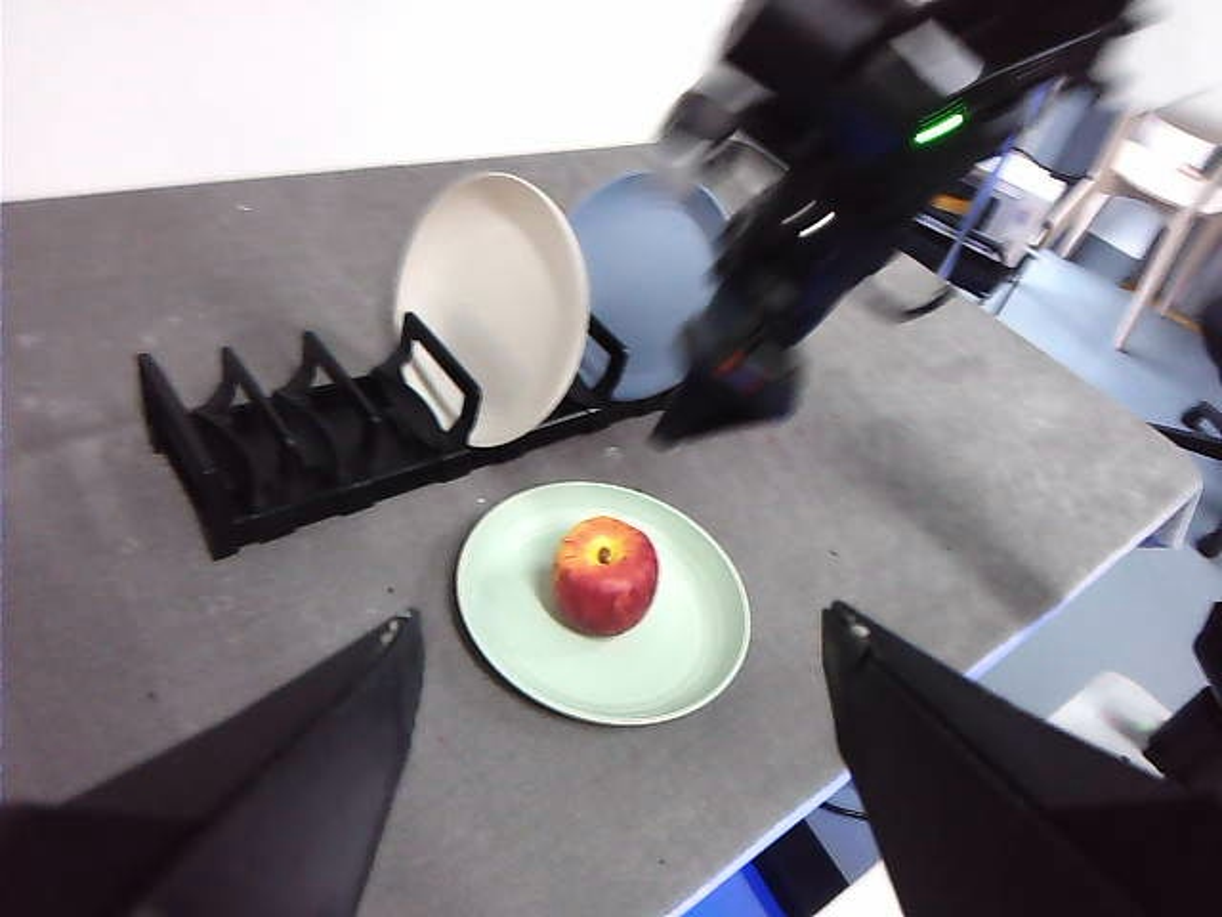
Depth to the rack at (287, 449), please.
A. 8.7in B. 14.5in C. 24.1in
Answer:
C
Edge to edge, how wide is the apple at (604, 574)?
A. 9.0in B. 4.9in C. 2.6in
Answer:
C
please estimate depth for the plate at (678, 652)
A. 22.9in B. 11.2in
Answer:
A
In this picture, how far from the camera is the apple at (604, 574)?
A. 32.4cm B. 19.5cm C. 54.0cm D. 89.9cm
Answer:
C
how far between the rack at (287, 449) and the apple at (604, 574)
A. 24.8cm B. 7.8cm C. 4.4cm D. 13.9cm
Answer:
A
